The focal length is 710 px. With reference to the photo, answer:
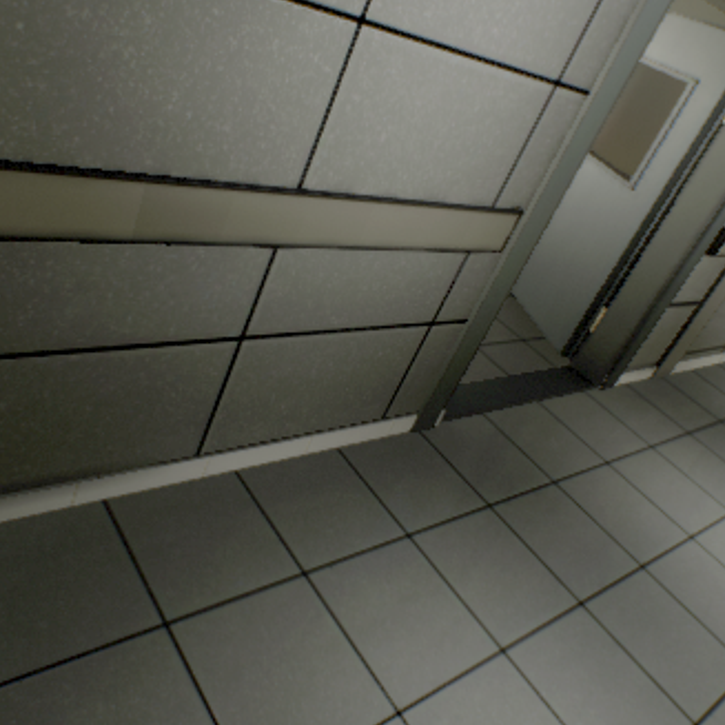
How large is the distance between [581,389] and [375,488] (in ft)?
6.40

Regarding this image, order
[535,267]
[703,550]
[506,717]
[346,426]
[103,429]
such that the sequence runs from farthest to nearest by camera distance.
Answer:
1. [535,267]
2. [703,550]
3. [346,426]
4. [506,717]
5. [103,429]

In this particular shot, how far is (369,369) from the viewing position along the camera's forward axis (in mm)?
2789

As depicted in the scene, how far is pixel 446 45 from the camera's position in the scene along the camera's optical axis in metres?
1.96

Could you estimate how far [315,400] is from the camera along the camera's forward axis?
2.70 m

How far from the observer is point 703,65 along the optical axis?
3.86 m

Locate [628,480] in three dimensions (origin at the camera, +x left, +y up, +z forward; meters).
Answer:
(-1.33, -0.57, 3.70)

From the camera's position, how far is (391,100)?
6.46ft

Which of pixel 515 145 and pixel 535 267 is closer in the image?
pixel 515 145

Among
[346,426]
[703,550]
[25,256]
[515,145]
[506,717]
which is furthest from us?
[703,550]

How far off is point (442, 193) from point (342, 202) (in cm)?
49

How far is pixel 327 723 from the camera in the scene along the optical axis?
6.56ft

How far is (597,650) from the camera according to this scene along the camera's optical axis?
8.64ft

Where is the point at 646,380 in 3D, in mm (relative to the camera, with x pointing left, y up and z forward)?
(-1896, -94, 4879)

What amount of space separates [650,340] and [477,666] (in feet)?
9.33

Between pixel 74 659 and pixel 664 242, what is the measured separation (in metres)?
3.56

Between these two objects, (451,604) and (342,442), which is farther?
(342,442)

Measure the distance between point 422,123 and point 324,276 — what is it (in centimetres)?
56

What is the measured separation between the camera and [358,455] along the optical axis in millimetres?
2989

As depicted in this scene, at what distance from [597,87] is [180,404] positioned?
180cm

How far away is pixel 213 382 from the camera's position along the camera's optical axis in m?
2.28

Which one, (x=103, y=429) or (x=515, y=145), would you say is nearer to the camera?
(x=103, y=429)

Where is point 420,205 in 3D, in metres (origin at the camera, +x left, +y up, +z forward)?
(-0.18, 0.51, 2.25)
